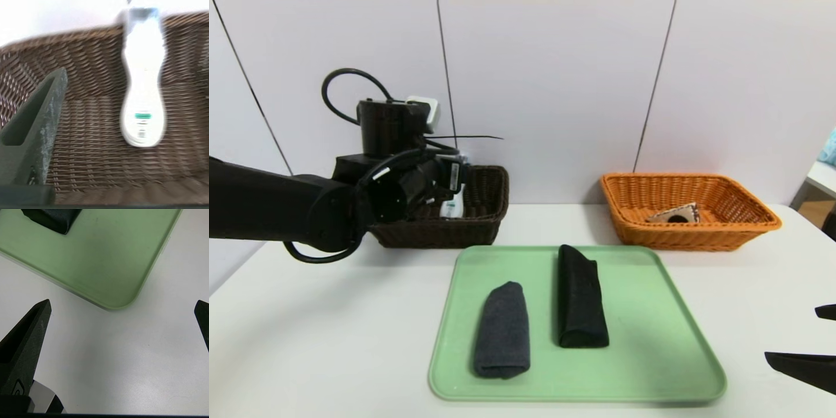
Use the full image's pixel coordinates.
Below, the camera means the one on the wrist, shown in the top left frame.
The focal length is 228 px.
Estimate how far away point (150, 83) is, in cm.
23.5
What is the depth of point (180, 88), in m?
0.32
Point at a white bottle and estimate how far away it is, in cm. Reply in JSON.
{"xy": [142, 96], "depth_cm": 23.7}
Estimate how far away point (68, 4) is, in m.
0.24
